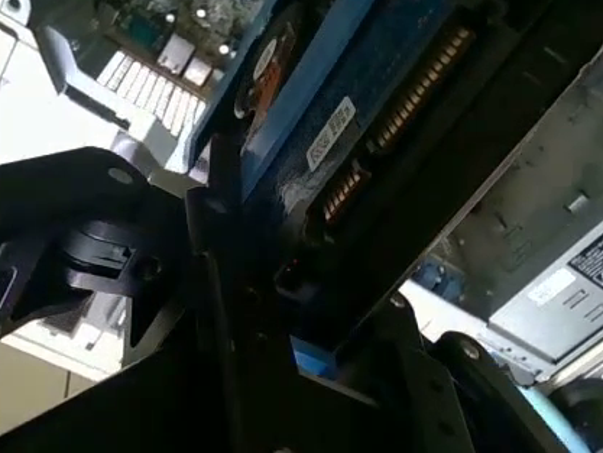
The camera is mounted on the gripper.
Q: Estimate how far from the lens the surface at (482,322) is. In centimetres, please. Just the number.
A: 37.0
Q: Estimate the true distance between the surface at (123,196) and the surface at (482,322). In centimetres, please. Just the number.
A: 31.2
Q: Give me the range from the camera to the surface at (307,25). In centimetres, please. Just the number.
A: 15.1
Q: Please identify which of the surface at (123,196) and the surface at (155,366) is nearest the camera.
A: surface at (155,366)
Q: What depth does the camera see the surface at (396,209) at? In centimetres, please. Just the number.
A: 10.4
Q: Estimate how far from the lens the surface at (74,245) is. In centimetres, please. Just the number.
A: 9.9
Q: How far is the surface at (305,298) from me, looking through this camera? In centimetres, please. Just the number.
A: 11.5
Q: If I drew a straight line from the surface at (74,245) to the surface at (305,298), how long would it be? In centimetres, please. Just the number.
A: 4.6
